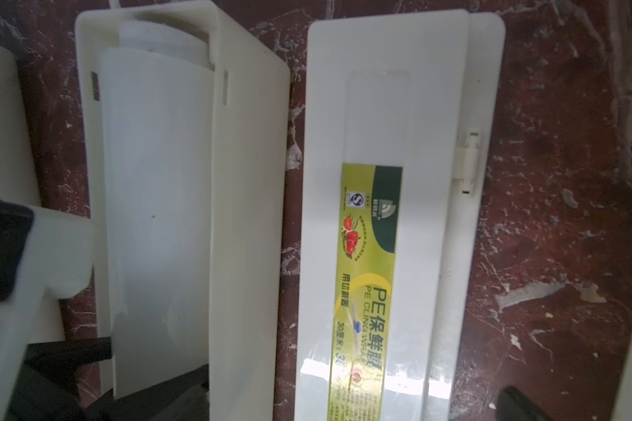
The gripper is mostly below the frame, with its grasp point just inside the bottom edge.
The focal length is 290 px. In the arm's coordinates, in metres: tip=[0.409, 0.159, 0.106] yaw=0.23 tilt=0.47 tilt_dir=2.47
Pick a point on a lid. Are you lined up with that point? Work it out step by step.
Lid: at (430, 159)
Where the gripper would land: (387, 327)
Error right in the picture ~ 0.019 m
Error up in the picture ~ 0.079 m
Picture right, in the arm's axes = (cos(yaw), sin(yaw)) = (cos(0.23), sin(0.23)) = (0.974, 0.228)
Picture up, in the arm's axes = (-sin(yaw), cos(yaw)) = (-0.228, 0.974)
Move = error right * picture right + error up * picture up = 0.019 * (0.974, 0.228) + 0.079 * (-0.228, 0.974) = (0.000, 0.081) m
Target = tip + move = (0.409, 0.159) + (0.000, 0.081) = (0.409, 0.240) m
Distance to move = sqrt(0.000**2 + 0.081**2) = 0.081 m
Lined up (within 0.02 m)? 0.081 >= 0.02, so no
